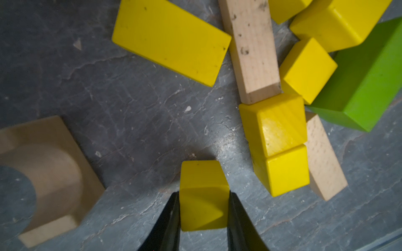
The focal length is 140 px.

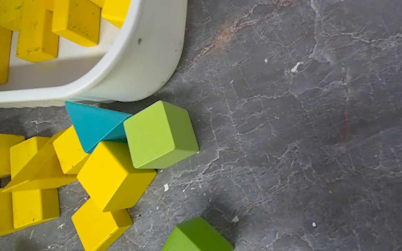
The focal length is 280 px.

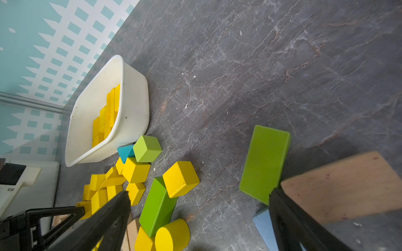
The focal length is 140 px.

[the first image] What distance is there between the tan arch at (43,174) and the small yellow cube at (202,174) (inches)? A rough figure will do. 4 inches.
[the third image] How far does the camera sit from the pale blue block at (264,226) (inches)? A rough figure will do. 5 inches.
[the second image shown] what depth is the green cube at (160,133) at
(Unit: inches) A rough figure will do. 7 inches.
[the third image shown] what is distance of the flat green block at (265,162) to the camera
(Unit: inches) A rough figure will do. 5 inches.
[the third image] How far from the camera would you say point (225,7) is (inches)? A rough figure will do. 9 inches.
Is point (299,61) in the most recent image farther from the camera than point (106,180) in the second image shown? No.
